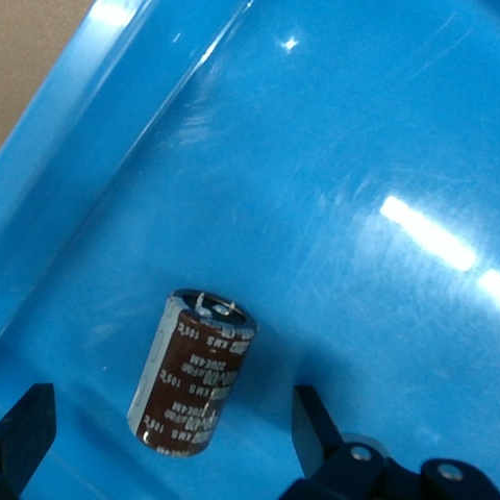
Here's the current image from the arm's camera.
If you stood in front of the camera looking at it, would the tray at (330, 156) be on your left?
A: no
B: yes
B
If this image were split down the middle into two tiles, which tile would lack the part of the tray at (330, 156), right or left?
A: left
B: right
A
